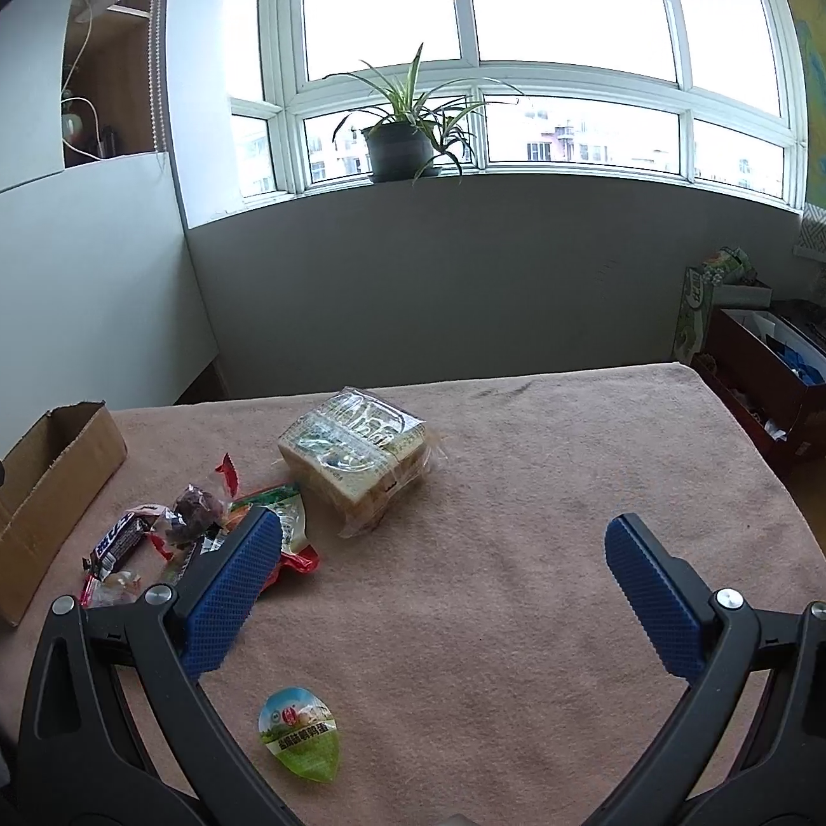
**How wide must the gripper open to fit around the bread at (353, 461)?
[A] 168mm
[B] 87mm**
[B] 87mm

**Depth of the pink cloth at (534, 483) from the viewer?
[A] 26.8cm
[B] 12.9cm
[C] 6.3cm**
[A] 26.8cm

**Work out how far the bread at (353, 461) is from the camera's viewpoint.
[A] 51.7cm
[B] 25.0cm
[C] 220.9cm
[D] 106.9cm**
[B] 25.0cm

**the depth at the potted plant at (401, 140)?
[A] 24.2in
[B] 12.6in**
[A] 24.2in

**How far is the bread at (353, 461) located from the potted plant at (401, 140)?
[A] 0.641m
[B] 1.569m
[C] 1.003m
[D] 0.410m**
[A] 0.641m

